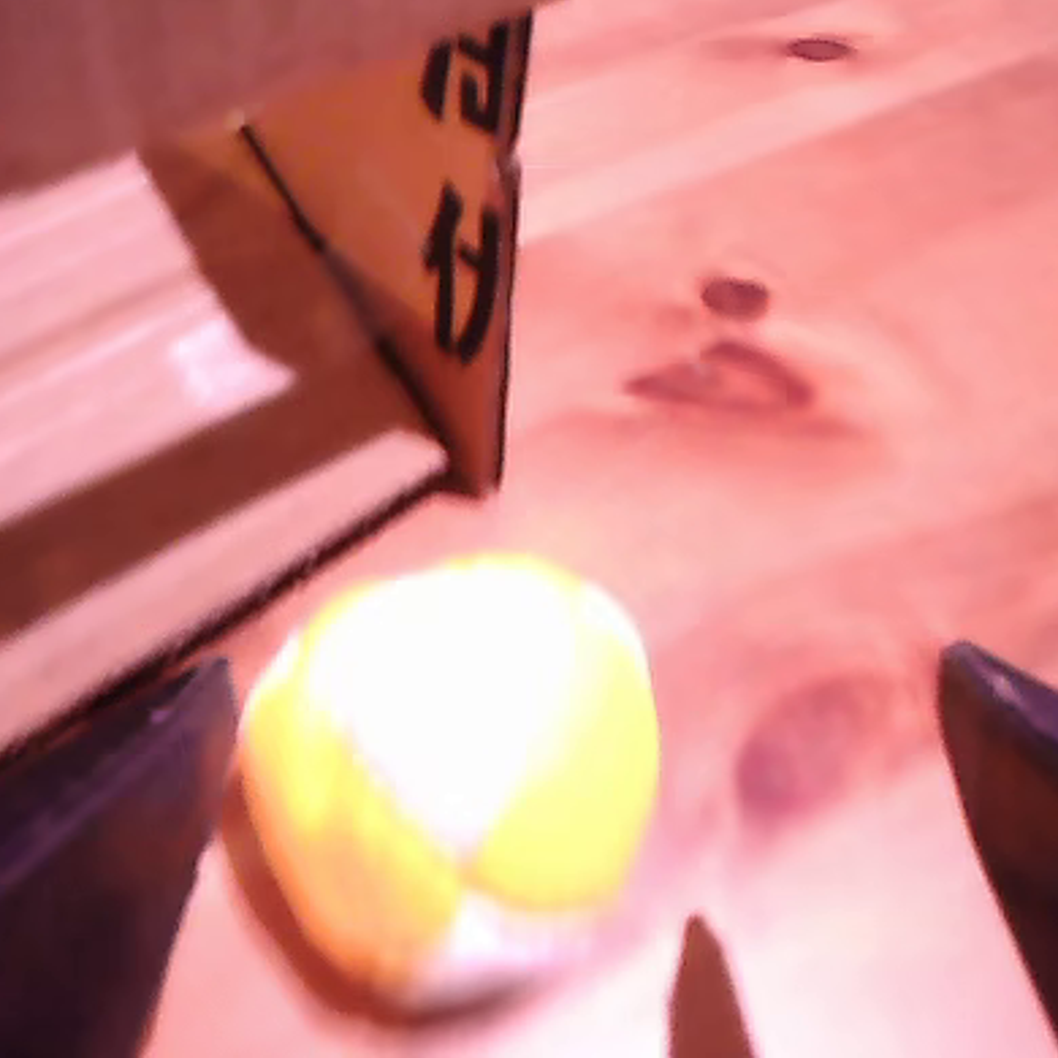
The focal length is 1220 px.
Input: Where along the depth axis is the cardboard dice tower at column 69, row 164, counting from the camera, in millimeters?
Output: about 126 millimeters
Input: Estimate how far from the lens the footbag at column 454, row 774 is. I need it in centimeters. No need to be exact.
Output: about 14 centimeters
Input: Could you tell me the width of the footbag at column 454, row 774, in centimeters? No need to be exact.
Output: about 5 centimeters
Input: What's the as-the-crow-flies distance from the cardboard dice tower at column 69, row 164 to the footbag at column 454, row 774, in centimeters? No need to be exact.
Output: about 8 centimeters
